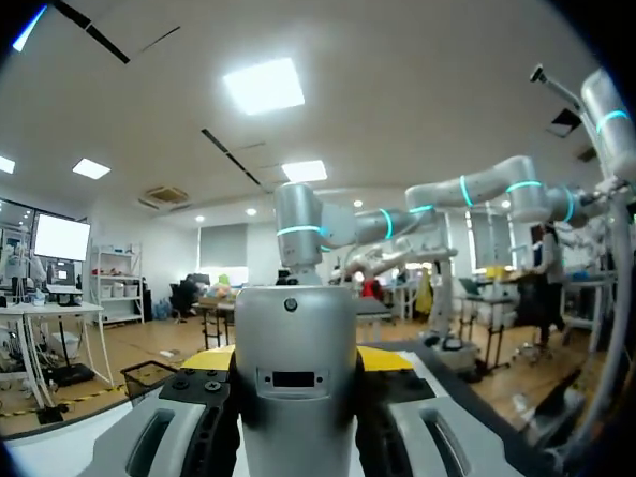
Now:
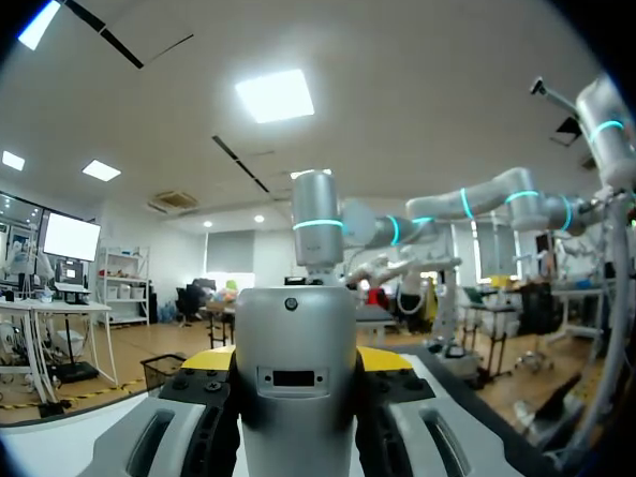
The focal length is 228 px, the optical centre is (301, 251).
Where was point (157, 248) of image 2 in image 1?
[149, 244]
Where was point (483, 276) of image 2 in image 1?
[478, 266]
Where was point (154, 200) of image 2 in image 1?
[145, 197]
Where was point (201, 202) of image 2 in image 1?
[192, 196]
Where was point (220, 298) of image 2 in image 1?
[213, 293]
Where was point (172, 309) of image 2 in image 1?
[166, 305]
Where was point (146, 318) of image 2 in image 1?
[141, 316]
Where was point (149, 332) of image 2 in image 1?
[144, 330]
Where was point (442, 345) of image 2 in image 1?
[439, 337]
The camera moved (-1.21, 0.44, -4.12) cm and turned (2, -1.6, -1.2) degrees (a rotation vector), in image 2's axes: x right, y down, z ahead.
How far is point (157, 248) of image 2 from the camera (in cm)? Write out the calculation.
In image 1: (149, 244)
Lens distortion: too large to triangulate
Depth by eye ≈ 473.1 cm
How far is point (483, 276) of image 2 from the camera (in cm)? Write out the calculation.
In image 1: (478, 266)
Lens distortion: too large to triangulate
Depth by eye ≈ 436.6 cm
